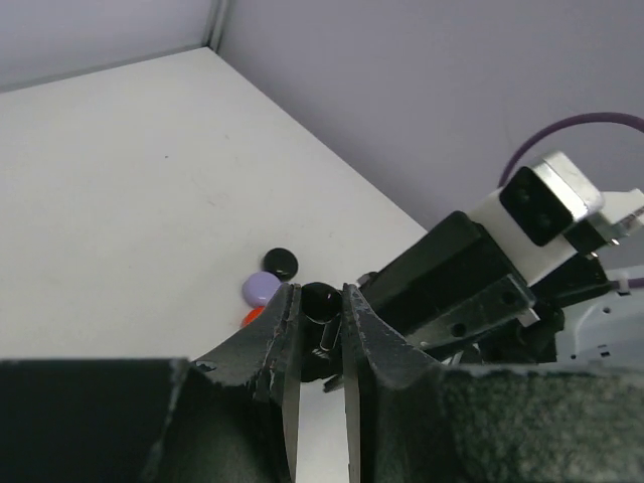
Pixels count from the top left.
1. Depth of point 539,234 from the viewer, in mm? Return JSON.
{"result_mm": 222}
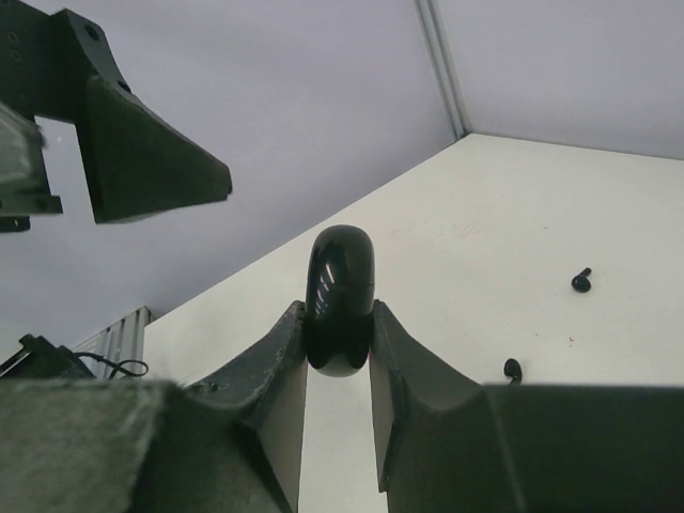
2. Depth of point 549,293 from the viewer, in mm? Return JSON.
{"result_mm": 400}
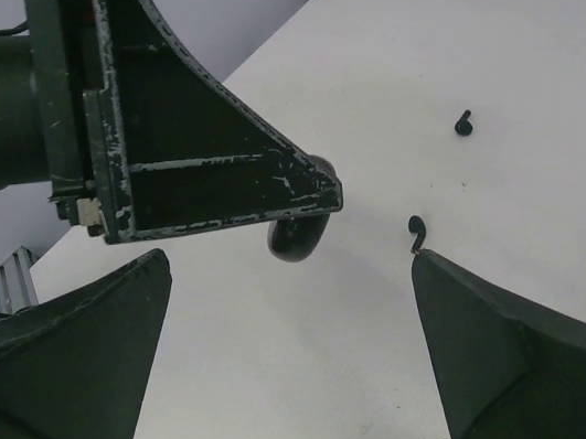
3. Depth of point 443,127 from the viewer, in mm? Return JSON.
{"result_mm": 427}
